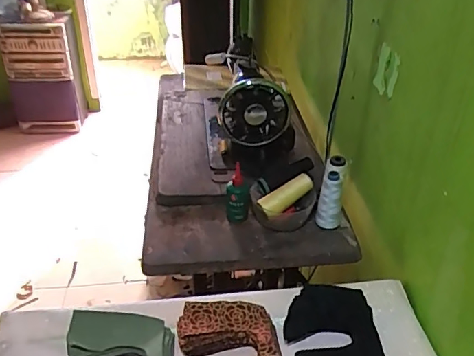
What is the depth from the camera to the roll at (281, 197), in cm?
89.0
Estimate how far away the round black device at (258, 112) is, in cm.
95.8
